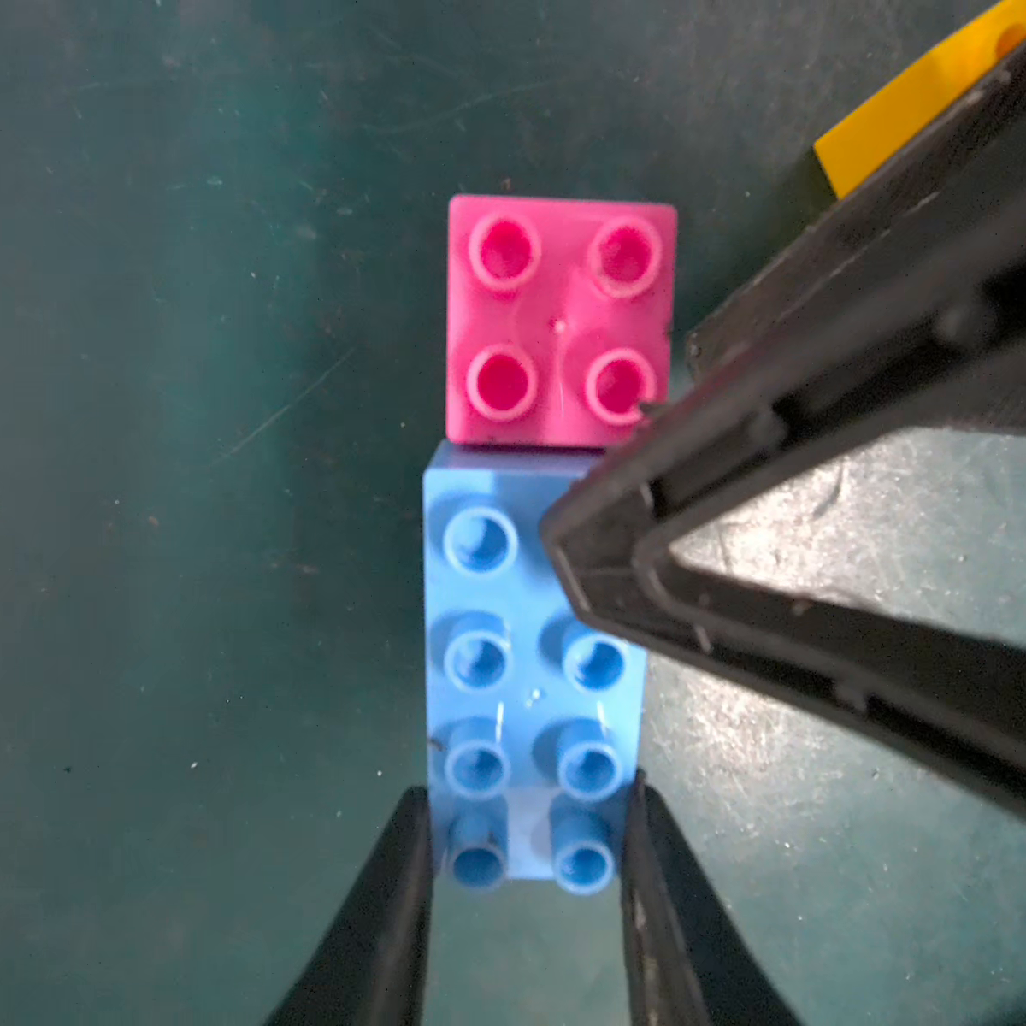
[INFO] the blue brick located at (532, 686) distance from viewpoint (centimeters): 8.6
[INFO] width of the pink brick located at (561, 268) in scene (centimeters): 3.2
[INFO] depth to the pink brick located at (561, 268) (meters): 0.081
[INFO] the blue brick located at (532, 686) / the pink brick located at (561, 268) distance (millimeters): 57
